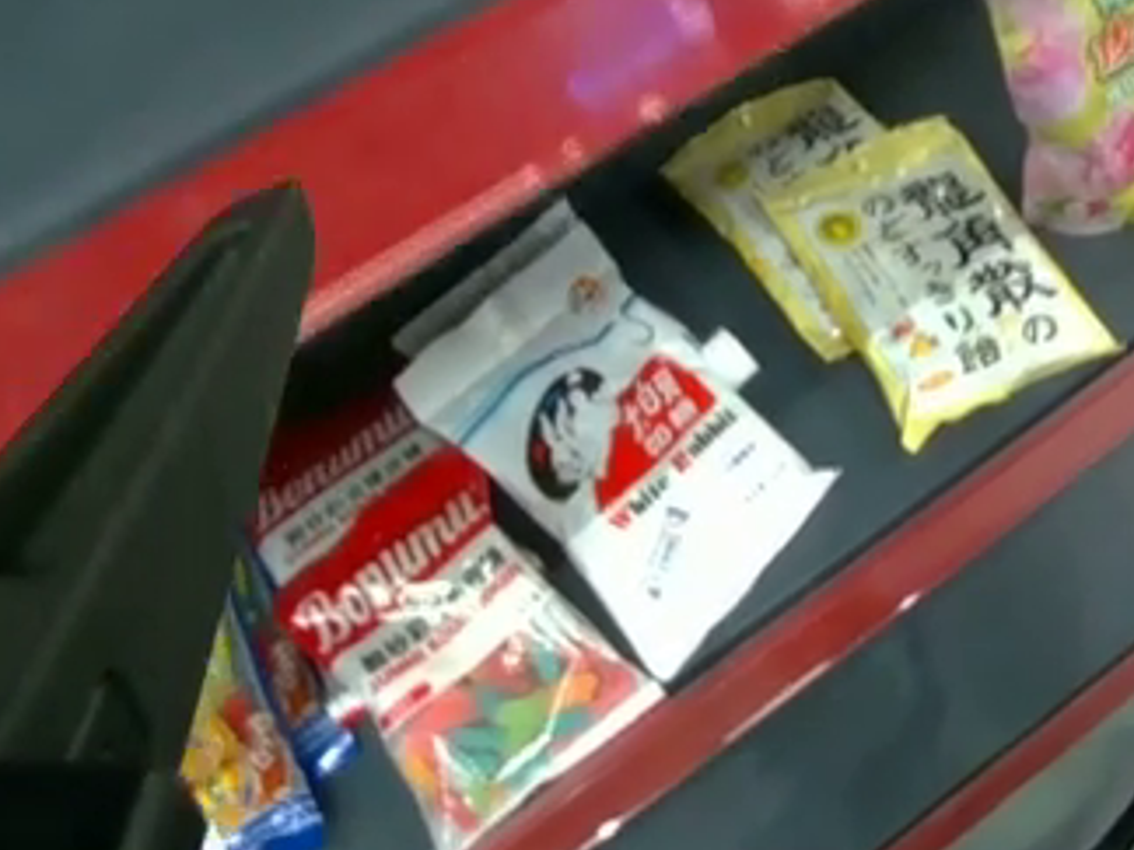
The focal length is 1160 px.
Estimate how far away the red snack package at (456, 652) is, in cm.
58.4
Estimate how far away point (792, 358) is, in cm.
66.0
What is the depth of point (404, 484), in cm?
61.1
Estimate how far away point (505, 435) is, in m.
0.609
